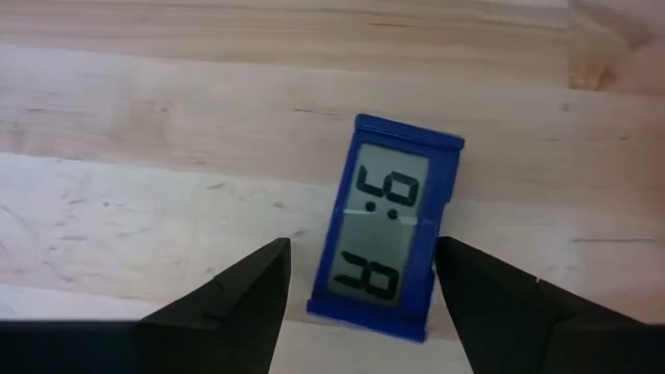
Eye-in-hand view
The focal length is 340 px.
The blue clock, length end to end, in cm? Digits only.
5.9

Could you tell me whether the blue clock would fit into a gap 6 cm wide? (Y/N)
Y.

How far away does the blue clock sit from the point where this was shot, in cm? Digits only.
9.7

